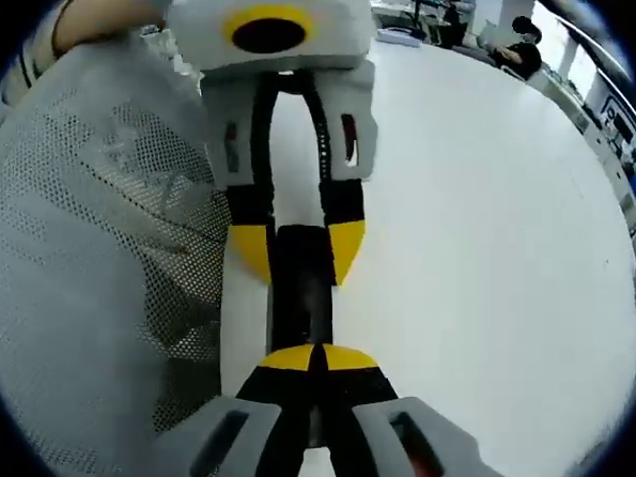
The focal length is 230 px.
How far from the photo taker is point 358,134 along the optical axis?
10.1 cm

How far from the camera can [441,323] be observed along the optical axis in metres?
0.142

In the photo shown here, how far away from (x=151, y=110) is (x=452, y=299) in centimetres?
29.5

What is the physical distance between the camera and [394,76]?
29.8cm

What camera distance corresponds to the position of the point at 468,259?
0.531 feet

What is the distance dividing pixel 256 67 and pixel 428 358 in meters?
0.201

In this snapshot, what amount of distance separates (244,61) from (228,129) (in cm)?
4.1

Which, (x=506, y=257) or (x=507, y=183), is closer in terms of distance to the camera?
(x=506, y=257)

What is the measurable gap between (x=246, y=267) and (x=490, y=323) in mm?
206

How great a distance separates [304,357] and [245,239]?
3.01 inches

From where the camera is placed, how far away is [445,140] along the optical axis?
8.79 inches

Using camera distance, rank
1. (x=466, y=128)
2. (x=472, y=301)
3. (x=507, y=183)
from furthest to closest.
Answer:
1. (x=466, y=128)
2. (x=507, y=183)
3. (x=472, y=301)

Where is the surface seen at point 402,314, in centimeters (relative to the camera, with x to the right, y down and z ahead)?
(6.1, 5.5, 14.8)

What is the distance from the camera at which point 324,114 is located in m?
0.097

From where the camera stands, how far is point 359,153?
0.106 metres

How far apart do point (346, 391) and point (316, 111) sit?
12.3cm

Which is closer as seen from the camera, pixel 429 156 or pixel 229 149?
pixel 229 149

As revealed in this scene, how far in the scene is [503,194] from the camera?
190mm

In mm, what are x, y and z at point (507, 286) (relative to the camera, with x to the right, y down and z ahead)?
(173, 42, 148)

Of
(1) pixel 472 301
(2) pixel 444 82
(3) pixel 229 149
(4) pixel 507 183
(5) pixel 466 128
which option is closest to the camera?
(3) pixel 229 149

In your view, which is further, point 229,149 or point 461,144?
point 461,144

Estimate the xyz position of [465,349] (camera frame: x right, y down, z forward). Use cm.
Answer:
(11.4, 8.5, 13.1)

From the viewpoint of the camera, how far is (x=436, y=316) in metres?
0.145
